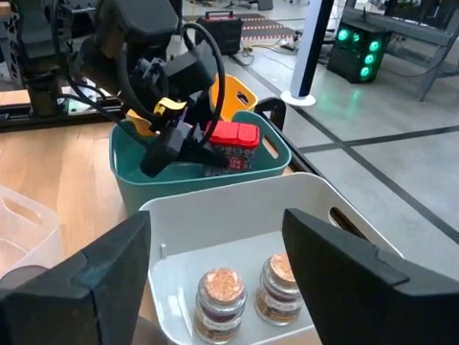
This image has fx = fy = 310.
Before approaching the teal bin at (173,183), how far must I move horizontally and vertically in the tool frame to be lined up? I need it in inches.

1.0 in to the left, 2.6 in down.

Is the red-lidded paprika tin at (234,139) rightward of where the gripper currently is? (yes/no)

Yes.

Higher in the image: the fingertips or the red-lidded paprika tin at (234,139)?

The red-lidded paprika tin at (234,139).

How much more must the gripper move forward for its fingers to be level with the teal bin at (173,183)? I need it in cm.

19.8 cm.

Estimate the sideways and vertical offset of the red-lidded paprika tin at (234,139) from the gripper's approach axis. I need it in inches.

1.8 in to the right, 1.5 in down.

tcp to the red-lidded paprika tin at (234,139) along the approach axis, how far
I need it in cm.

26.9 cm.

